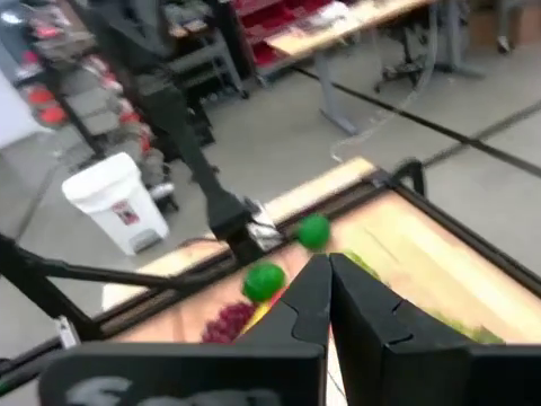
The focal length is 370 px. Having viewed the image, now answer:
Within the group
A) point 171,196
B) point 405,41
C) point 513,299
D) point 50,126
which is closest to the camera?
point 513,299

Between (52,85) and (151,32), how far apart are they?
235.9 cm

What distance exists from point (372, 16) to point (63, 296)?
256.1 centimetres

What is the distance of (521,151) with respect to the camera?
2017mm

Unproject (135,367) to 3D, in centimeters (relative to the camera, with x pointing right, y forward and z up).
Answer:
(-1.3, 3.6, -1.6)

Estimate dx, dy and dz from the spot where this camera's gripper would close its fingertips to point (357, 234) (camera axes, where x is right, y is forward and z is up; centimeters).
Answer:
(16.7, 64.8, -4.6)

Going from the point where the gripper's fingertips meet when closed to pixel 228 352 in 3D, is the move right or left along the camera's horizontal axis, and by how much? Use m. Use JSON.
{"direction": "left", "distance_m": 0.021}

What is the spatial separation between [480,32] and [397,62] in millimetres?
775

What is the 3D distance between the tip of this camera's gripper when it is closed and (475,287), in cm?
56.5

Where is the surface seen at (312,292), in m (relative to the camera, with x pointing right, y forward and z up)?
(0.009, 0.077, -0.019)

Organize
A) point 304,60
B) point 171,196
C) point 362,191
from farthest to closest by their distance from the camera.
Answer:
point 304,60
point 171,196
point 362,191

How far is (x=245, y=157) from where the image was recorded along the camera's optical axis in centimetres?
320.8

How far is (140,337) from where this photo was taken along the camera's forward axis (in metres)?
0.747

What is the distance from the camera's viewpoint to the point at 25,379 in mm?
764

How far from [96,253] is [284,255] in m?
2.321

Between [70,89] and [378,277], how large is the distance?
2.411 meters

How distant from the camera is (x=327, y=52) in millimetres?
4850

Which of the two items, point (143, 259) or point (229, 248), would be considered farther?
point (143, 259)

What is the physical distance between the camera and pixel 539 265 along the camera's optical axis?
1.439 metres

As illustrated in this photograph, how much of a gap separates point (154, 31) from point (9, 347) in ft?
8.607

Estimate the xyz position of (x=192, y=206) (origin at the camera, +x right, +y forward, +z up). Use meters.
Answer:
(-0.594, 2.830, -0.031)

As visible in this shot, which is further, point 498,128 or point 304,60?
point 304,60

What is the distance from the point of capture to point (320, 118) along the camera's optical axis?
330.6cm

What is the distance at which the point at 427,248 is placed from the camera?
0.661 m

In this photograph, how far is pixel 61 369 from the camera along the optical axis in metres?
0.036

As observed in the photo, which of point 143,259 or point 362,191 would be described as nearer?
point 362,191

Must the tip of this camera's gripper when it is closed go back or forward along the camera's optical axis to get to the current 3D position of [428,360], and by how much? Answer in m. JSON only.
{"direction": "back", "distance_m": 0.065}
